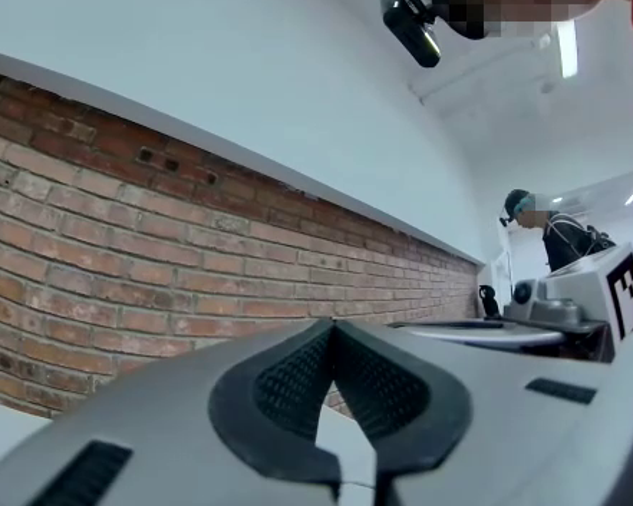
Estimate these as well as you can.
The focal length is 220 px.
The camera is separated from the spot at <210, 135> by 0.48 m.
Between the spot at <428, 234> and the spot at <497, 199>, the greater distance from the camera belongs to the spot at <497, 199>.
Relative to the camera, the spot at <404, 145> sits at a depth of 1.20 m.
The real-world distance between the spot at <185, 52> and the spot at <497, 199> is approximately 3.52 m.
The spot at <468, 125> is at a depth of 2.14 m.
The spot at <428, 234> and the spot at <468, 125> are 2.20 m apart.
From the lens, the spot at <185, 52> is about 0.41 m away.
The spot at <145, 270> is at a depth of 0.48 m.
